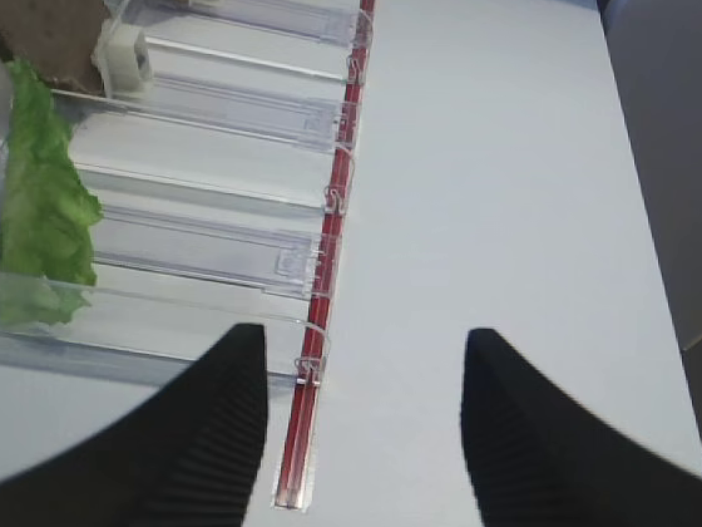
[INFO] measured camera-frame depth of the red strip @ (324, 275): 0.33m
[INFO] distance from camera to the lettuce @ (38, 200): 0.25m
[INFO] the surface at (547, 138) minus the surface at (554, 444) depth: 0.34m
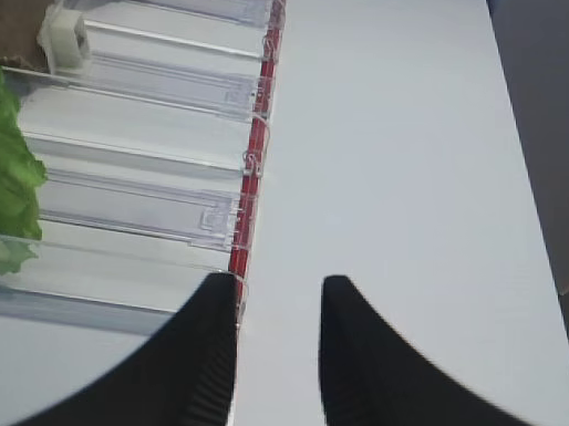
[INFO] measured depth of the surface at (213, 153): 0.36m
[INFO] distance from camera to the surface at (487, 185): 0.39m
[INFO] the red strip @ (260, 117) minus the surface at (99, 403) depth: 0.31m
